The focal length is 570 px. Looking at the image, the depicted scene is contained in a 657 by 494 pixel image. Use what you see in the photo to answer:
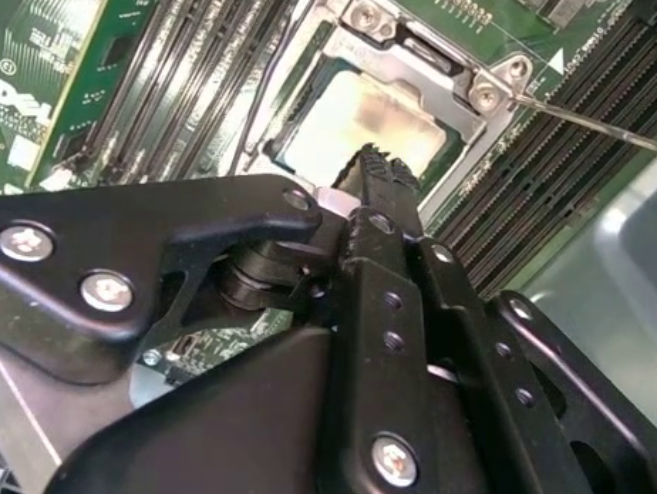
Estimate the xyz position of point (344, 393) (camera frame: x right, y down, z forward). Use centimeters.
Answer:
(0.2, 1.8, 7.1)

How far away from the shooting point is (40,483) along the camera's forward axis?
0.063m

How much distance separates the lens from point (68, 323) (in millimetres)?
64

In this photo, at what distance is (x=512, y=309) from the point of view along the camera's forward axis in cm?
11.8

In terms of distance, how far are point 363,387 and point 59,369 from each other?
37 millimetres

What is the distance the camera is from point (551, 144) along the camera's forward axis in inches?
7.48

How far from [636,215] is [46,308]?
196mm

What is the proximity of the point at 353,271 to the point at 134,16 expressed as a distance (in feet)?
0.349

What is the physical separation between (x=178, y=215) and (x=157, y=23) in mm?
103

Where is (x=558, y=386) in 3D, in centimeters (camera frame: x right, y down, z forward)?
(4.3, 2.6, 10.6)

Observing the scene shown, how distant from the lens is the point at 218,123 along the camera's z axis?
187 millimetres

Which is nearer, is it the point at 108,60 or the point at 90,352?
the point at 90,352

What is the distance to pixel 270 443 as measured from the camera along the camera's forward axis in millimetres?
66

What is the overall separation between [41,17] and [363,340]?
15.3 centimetres

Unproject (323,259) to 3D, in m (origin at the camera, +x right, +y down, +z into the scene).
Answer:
(-0.001, 0.002, 0.113)

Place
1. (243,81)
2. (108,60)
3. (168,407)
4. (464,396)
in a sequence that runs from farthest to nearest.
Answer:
(243,81), (108,60), (464,396), (168,407)

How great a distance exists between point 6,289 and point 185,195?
0.036 meters

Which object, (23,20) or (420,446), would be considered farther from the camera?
(23,20)

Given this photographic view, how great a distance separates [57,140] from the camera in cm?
16.0

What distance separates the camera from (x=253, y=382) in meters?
0.073

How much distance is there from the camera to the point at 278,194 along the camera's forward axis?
0.367ft

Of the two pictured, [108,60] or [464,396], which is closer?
[464,396]

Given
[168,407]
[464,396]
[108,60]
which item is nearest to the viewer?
[168,407]
